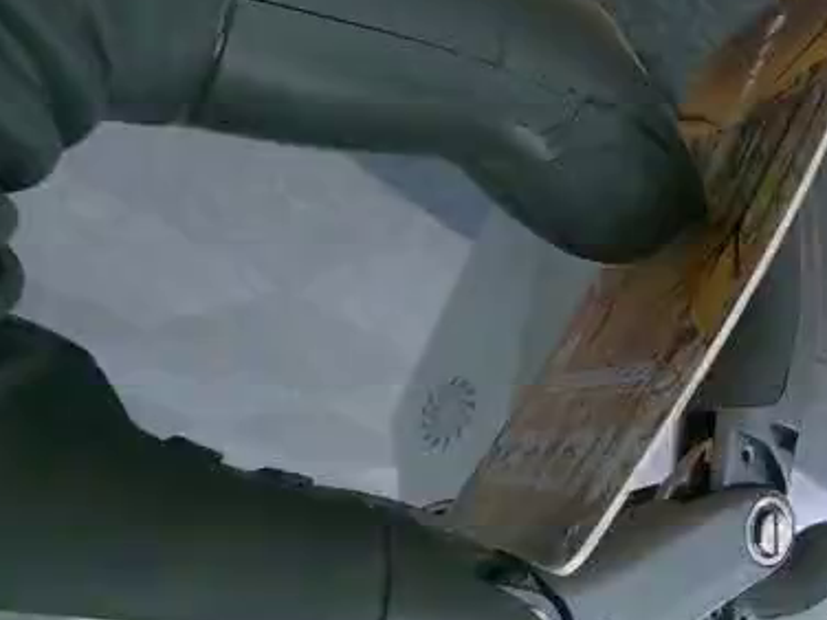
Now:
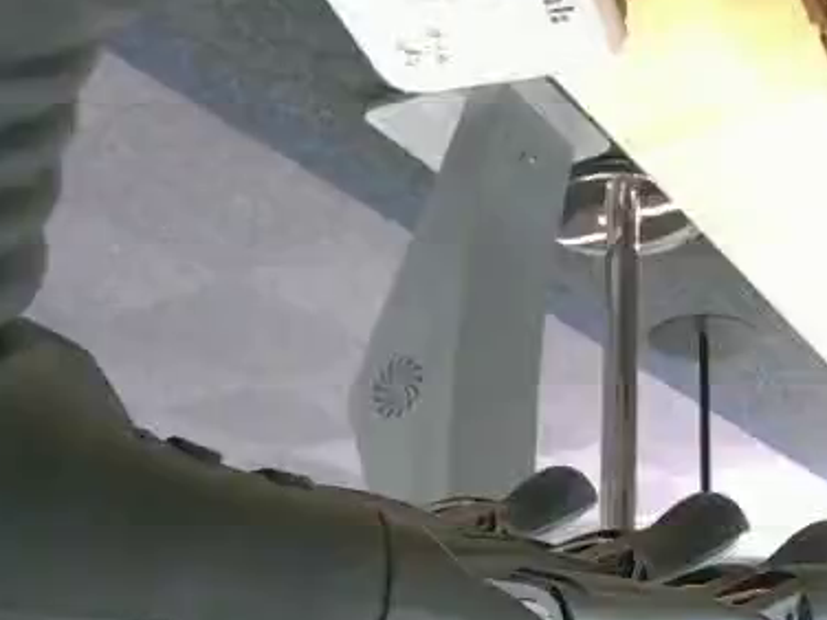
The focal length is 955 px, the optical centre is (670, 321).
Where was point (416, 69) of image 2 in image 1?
out of view
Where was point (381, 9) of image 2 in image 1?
out of view
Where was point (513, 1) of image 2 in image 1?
out of view
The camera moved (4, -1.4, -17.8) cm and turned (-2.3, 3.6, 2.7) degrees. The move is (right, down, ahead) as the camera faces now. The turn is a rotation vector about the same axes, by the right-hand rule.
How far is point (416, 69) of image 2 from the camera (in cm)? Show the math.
Match in image 1: out of view, so can't triangulate
Depth by eye ≈ 31.4 cm
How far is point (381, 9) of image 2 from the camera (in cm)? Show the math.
Match in image 1: out of view, so can't triangulate
Depth by eye ≈ 28.8 cm
